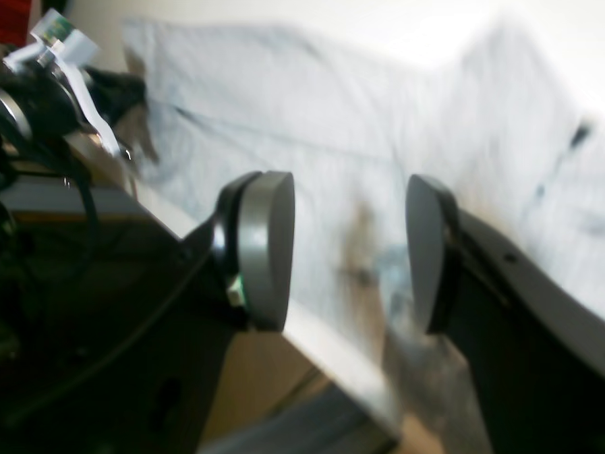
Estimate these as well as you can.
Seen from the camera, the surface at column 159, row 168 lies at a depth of 17.7 inches.
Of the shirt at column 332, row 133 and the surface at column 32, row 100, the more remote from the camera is the surface at column 32, row 100.
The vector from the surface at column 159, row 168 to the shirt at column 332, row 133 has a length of 10.2 inches.
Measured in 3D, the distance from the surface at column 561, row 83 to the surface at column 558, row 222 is 2.6 inches.
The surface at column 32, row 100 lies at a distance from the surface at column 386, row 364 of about 15.0 inches.
